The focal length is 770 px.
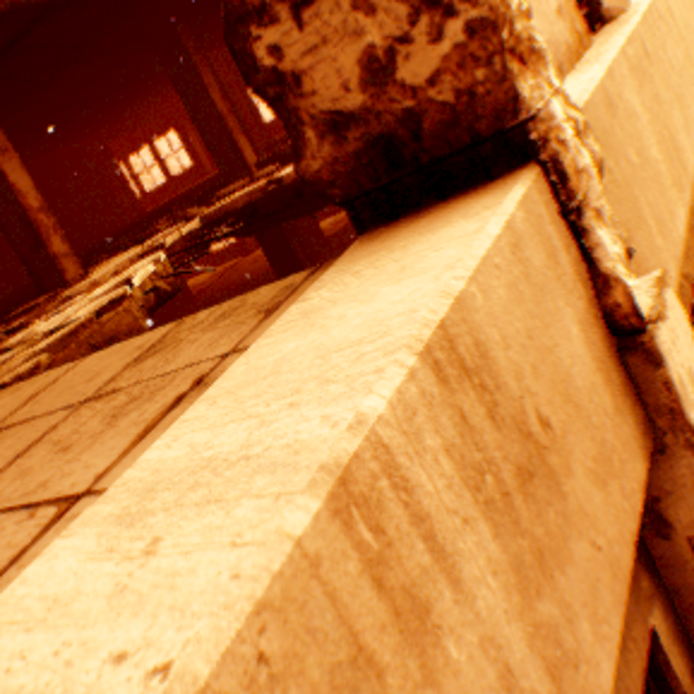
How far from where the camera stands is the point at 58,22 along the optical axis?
8455 millimetres

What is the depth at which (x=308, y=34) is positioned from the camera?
68.7 inches

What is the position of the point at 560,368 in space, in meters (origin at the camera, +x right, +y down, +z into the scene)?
(0.38, 0.04, 1.54)

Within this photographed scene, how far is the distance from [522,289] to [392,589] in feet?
2.45

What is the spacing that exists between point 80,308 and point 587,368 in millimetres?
4840

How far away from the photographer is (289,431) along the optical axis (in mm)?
996

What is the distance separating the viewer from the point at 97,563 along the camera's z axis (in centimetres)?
89

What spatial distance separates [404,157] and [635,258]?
0.75 metres

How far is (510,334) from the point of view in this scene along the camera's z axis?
4.52 ft

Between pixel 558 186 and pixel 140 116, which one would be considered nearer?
pixel 558 186

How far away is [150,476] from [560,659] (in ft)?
2.14

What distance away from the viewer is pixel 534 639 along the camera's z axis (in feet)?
3.77

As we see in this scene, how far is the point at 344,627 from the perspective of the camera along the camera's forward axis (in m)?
0.80

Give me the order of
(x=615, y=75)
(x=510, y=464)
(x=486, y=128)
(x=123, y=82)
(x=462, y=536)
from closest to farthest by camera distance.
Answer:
(x=462, y=536) → (x=510, y=464) → (x=486, y=128) → (x=615, y=75) → (x=123, y=82)

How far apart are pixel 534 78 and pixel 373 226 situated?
0.49 m

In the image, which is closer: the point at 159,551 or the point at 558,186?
the point at 159,551

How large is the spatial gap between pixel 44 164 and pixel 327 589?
2088 centimetres

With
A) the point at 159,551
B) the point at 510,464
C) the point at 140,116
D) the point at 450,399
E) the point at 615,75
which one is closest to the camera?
the point at 159,551

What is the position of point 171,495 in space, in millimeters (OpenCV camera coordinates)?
(-231, 194, 976)

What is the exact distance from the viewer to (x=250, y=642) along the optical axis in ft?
2.25

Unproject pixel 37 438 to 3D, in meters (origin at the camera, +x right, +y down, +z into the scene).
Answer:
(-0.84, 0.25, 1.96)

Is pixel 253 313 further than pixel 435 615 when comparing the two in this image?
Yes

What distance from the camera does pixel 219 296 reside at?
69.9ft
